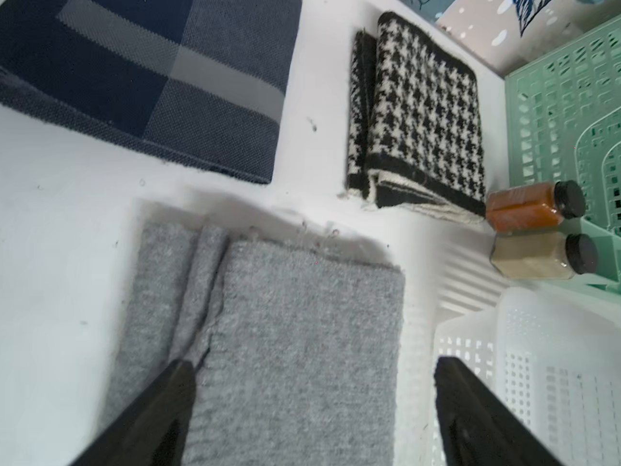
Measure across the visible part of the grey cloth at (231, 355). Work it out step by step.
Actual size ~ 21.5 cm
Opposite edges: (120, 348), (396, 367)
Size in the image = sqrt((396 - 120)**2 + (367 - 348)**2) = 277 px
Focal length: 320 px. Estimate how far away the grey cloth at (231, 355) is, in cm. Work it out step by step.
Depth = focal length * actual size / size in the image = 320 * 21.5 / 277 = 24.8 cm
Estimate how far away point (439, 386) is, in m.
0.09
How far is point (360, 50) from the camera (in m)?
0.39
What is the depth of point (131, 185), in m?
0.26
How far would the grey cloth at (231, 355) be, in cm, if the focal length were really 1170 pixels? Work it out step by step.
Depth = focal length * actual size / size in the image = 1170 * 21.5 / 277 = 90.8 cm
